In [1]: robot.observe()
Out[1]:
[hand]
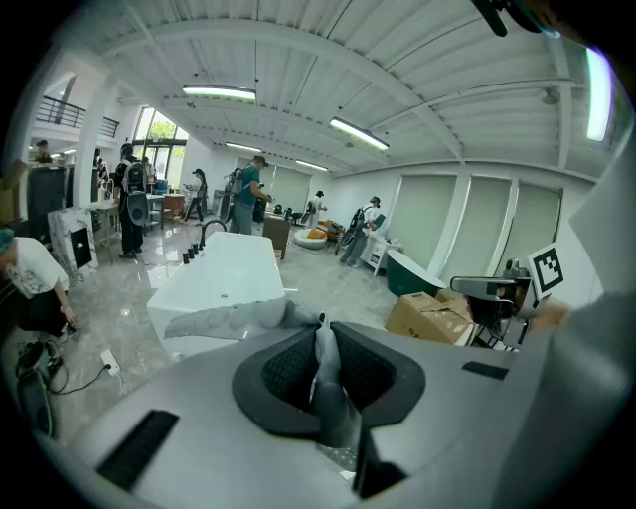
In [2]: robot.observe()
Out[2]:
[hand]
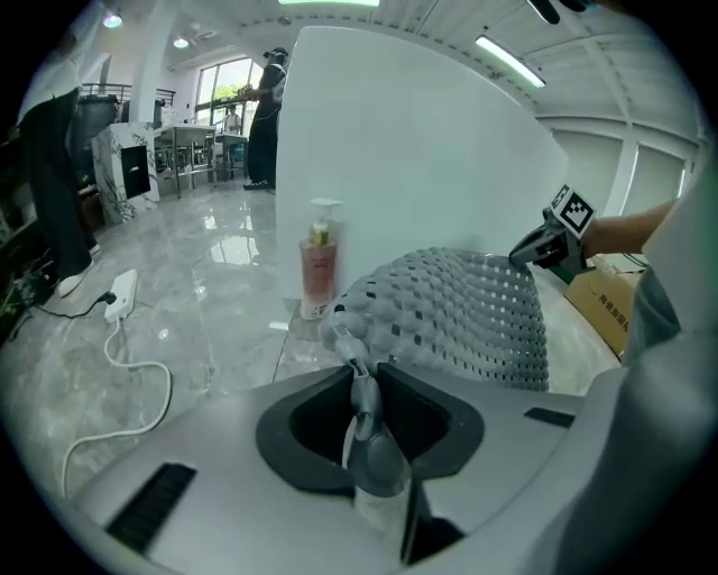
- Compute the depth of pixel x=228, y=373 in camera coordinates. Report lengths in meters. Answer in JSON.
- {"estimate_m": 0.23}
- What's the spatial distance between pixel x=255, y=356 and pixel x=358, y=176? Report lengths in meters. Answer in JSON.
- {"estimate_m": 0.37}
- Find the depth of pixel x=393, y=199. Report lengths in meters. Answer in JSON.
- {"estimate_m": 0.30}
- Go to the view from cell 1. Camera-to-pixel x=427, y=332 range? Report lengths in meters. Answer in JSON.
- {"estimate_m": 1.14}
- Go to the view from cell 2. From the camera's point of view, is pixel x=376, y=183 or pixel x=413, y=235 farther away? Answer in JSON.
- {"estimate": "pixel x=413, y=235"}
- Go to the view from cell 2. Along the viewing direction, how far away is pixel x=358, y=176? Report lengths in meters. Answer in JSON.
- {"estimate_m": 0.27}
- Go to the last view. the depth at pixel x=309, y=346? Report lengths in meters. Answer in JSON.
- {"estimate_m": 0.31}
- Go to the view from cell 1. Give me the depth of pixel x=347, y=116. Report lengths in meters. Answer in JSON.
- {"estimate_m": 2.15}
